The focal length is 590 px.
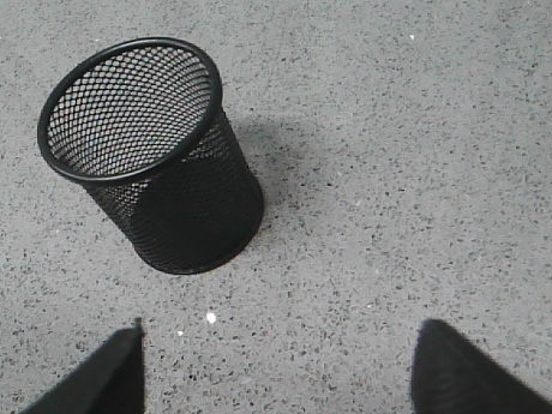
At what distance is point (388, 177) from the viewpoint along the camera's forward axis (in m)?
0.336

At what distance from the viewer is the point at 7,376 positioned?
0.319m

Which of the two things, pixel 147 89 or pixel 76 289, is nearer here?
pixel 147 89

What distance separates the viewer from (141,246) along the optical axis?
318 millimetres

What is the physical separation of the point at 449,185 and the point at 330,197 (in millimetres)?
66

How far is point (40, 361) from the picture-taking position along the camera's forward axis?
12.61 inches

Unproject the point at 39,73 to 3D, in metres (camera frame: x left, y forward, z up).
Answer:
(0.184, 0.462, 0.103)

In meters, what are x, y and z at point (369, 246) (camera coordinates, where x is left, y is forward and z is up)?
(-0.050, 0.314, -0.021)

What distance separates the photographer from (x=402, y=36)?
0.397 m

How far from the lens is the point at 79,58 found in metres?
0.461

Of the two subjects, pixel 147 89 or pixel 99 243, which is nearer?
pixel 147 89

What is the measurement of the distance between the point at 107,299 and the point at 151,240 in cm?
5.4

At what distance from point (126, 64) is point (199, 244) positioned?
0.100 m

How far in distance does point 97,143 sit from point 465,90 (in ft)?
0.715

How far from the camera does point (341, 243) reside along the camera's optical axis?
31.9 cm

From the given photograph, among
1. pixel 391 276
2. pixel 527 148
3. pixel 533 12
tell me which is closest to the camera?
pixel 391 276

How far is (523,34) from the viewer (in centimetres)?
37.3

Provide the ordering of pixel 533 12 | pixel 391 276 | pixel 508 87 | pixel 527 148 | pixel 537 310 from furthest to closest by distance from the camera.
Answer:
1. pixel 533 12
2. pixel 508 87
3. pixel 527 148
4. pixel 391 276
5. pixel 537 310

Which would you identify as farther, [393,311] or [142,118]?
[142,118]

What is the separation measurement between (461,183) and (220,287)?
14.4 cm

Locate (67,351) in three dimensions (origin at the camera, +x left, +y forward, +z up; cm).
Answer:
(11.2, 32.0, -7.8)

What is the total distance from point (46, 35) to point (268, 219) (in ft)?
0.915

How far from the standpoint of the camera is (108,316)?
1.070 ft
